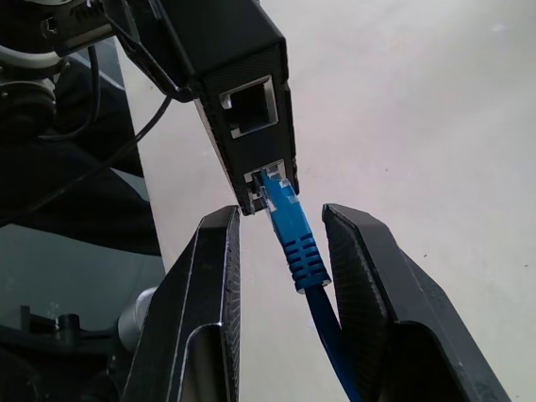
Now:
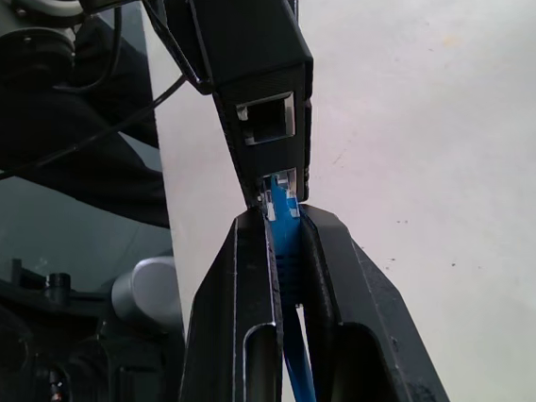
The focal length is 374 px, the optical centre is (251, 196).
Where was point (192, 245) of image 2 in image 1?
hidden
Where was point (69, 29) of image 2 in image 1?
[47, 79]
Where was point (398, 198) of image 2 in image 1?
[370, 198]
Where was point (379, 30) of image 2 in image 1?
[336, 43]
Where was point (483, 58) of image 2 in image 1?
[432, 58]
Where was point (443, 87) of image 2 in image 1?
[399, 89]
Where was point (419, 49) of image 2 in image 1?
[374, 56]
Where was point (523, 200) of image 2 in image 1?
[482, 185]
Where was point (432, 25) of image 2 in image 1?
[383, 33]
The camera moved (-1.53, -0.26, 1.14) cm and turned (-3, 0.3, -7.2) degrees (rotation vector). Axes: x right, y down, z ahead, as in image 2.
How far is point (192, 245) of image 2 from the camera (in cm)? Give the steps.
Same point in image 1: hidden, so can't triangulate
Depth ≈ 26.8 cm
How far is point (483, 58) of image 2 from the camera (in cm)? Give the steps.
Same point in image 1: (432, 58)
Lens distortion: small
With the camera's turn undone = (432, 58) rotated by (3, -0.3, 7.2) degrees = (450, 60)
Parallax in x = 450 − 483 = -33 px
Pixels from centre = 450 − 251 = 199 px
Depth = (focal length × move right − pixels from centre × move ahead) ÷ parallax = (374 × (-1.53) − 199 × 1.14) ÷ (-33) = (-572.22 − 226.86) ÷ (-33) = -799.08 ÷ (-33) = 24.2 cm
